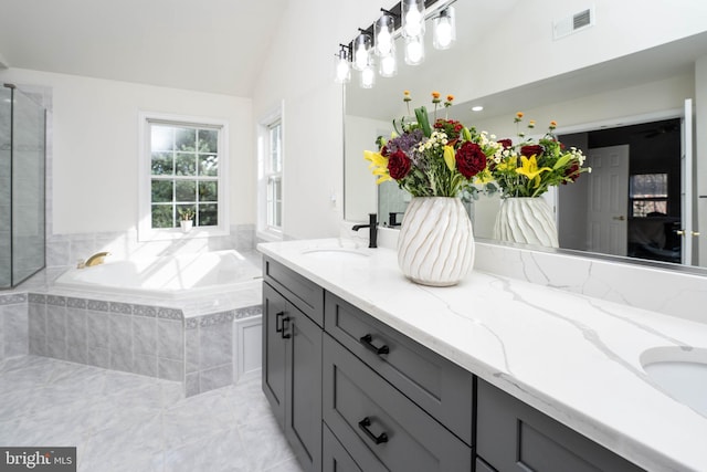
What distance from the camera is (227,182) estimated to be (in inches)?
158

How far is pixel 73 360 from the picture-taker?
2.41m

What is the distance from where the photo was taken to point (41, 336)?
2.46m

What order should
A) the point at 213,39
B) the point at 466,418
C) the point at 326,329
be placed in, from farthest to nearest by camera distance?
the point at 213,39 > the point at 326,329 > the point at 466,418

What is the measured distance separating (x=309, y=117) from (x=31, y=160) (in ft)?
8.34

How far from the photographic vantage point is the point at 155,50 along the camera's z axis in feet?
10.7

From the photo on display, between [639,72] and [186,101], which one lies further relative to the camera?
[186,101]

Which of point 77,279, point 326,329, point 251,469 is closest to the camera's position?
point 326,329

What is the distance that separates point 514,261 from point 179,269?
126 inches

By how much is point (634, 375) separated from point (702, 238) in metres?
0.47

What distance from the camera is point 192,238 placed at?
3.87m

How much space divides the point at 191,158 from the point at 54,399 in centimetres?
267

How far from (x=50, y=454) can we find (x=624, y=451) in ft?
7.18

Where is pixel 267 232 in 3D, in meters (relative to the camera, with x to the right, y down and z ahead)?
(-0.94, -0.04, 3.82)

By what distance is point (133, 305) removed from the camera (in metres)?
2.24

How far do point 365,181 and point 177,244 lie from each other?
8.84 ft

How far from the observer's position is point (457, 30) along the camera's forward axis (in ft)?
4.61

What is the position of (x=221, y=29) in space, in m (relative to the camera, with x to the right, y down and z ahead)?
(-1.22, -1.90, 3.20)

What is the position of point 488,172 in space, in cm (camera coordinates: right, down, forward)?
(44, -21, 114)

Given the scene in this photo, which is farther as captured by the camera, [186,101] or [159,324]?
[186,101]

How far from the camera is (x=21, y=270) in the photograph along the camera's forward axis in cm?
282

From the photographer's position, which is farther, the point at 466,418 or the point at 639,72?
the point at 639,72

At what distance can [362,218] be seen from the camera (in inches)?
81.0
